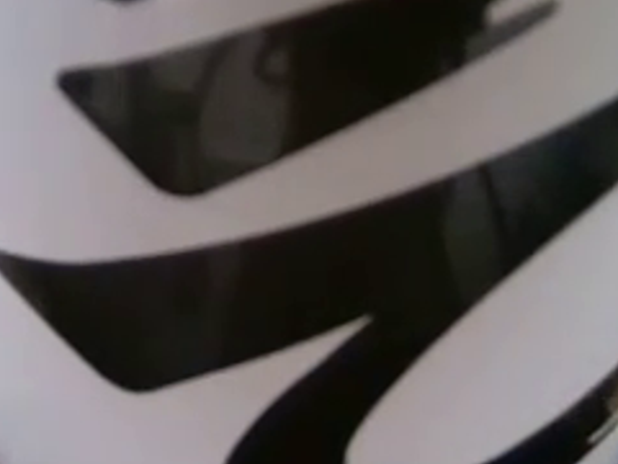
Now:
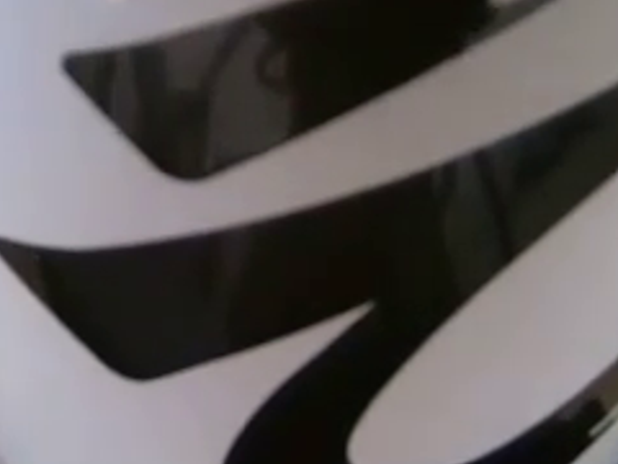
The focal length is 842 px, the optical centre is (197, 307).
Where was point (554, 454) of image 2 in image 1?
on the gripper
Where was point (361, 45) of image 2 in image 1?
on the gripper
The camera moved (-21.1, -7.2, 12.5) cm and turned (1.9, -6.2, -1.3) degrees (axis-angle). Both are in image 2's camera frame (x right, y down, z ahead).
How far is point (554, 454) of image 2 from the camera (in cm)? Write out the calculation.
In image 1: it moves with the camera, so can't triangulate
Estimated depth ≈ 6.2 cm
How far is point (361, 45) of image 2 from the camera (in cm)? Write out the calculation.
In image 1: it moves with the camera, so can't triangulate
Estimated depth ≈ 4.2 cm
